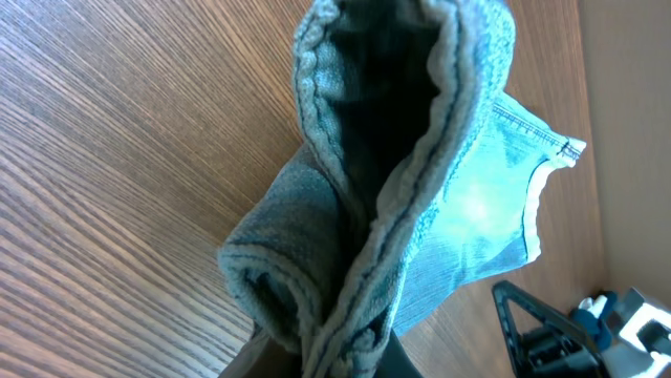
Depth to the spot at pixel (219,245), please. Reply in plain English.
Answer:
Maybe 24.0 centimeters.
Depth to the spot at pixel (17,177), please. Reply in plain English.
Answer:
Maybe 17.1 centimeters.
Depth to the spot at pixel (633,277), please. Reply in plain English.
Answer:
Maybe 72.3 centimeters.
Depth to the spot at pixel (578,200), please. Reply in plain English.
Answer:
Maybe 56.7 centimeters.
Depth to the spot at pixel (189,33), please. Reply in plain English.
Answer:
Maybe 19.5 centimeters.
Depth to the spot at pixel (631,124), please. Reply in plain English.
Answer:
Maybe 47.5 centimeters.
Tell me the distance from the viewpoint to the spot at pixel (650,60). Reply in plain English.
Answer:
The depth is 40.0 centimeters.
